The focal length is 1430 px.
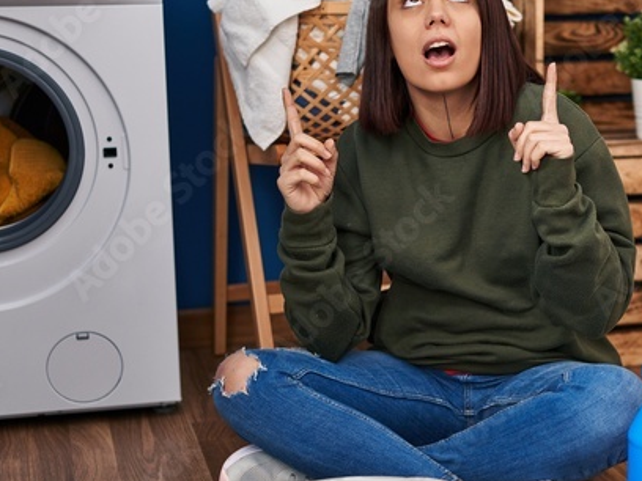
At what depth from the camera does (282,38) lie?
2.39 meters

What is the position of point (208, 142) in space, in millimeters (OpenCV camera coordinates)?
(-214, -190, 2826)

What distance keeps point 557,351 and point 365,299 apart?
259mm

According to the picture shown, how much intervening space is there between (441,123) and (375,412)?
377 millimetres

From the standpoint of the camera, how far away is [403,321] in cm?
187

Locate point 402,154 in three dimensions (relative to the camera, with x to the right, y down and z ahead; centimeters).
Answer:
(10, -11, 183)

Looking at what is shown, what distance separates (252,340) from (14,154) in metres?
0.74

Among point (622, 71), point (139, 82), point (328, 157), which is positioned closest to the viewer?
point (328, 157)

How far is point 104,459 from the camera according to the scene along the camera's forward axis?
2208mm

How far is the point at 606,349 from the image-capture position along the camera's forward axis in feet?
6.22

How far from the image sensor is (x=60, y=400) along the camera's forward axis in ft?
7.75

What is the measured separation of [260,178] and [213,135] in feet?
0.42

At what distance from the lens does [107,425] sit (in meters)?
2.39

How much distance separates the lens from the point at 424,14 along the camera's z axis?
1.74 metres

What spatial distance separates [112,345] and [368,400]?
2.21ft

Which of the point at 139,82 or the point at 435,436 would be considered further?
the point at 139,82

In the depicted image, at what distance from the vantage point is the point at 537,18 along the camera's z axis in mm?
2568

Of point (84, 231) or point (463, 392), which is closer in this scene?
point (463, 392)

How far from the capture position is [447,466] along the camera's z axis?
1749 millimetres

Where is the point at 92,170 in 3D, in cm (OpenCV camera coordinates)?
(-36, -11, 232)

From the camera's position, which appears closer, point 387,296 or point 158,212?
point 387,296

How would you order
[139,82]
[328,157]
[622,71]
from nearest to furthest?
[328,157]
[139,82]
[622,71]

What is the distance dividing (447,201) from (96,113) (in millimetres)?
734
